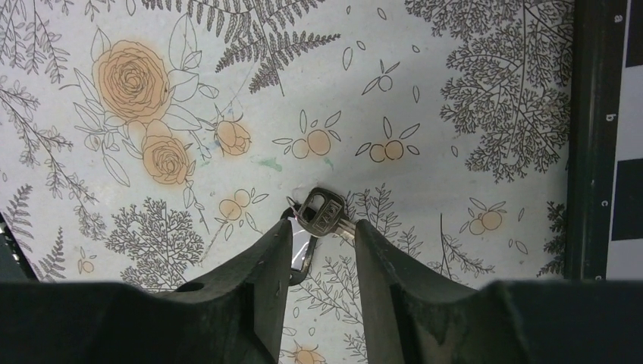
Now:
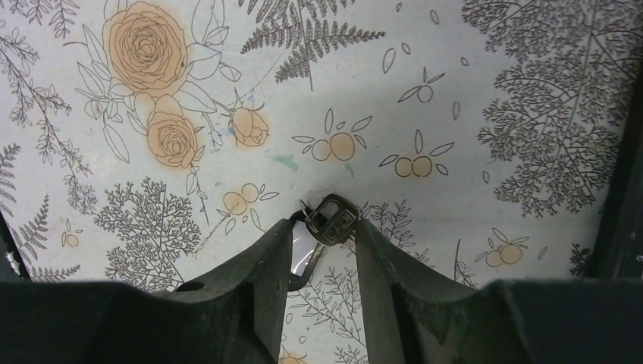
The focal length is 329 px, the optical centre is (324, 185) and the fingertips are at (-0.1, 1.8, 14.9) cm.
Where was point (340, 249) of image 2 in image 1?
[332, 238]
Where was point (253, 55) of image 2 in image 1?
[227, 72]
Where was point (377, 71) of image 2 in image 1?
[339, 69]
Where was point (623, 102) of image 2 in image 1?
[566, 64]
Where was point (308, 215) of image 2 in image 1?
[297, 210]
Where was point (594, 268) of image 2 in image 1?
[568, 223]
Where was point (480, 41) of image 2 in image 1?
[426, 28]
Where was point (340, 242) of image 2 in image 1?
[330, 231]
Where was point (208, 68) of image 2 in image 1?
[188, 90]
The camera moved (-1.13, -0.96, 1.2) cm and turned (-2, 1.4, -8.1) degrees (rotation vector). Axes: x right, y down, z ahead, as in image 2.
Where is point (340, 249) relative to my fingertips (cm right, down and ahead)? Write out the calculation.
In image 1: (332, 238)
Lens distortion: small
Corrected for the turn = (332, 238) rotated by (2, -1.4, 8.1) degrees = (317, 226)
Parallax in x = 317 - 340 = -23 px
Pixels from centre = 317 - 324 = -7 px
Depth = (focal length · move right - pixels from centre · move ahead) / parallax = (329 · (-1.13) - (-7) · 1.2) / (-23) = (-371.77 - (-8.4)) / (-23) = -363.37 / (-23) = 15.8 cm
Right of the camera = (x - centre x) · depth / focal length = (340 - 324) · 15.8 / 329 = 0.8 cm
Down from the camera = (y - centre y) · depth / focal length = (249 - 185) · 15.8 / 329 = 3.1 cm
Offset = (right, down, depth) - fingertips = (0.8, 3.1, 15.8) - (-0.1, 1.8, 14.9) = (0.9, 1.3, 0.9) cm
Is that point where the fingertips would close? maybe
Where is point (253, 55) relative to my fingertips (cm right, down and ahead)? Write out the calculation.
In image 1: (227, 72)
Lens distortion: small
Corrected for the turn = (227, 72) rotated by (2, -1.4, 8.1) degrees = (235, 45)
Parallax in x = 235 - 253 = -18 px
Pixels from centre = 235 - 324 = -89 px
Depth = (focal length · move right - pixels from centre · move ahead) / parallax = (329 · (-1.13) - (-89) · 1.2) / (-18) = (-371.77 - (-106.8)) / (-18) = -264.97 / (-18) = 14.7 cm
Right of the camera = (x - centre x) · depth / focal length = (253 - 324) · 14.7 / 329 = -3.2 cm
Down from the camera = (y - centre y) · depth / focal length = (55 - 185) · 14.7 / 329 = -5.8 cm
Offset = (right, down, depth) - fingertips = (-3.2, -5.8, 14.7) - (-0.1, 1.8, 14.9) = (-3.1, -7.6, -0.2) cm
Is that point where the fingertips would close? no
